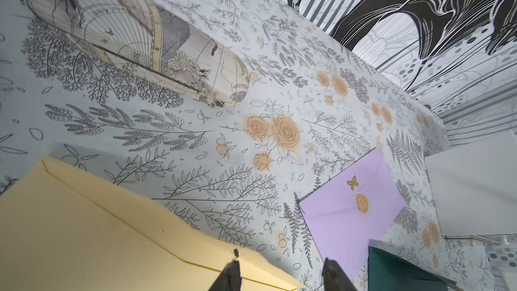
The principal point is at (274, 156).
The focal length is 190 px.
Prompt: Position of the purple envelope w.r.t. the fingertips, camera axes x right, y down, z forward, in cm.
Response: (9.4, 2.4, 16.5)

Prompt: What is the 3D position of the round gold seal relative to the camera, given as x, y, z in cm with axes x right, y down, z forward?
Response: (12.4, 6.1, 28.9)

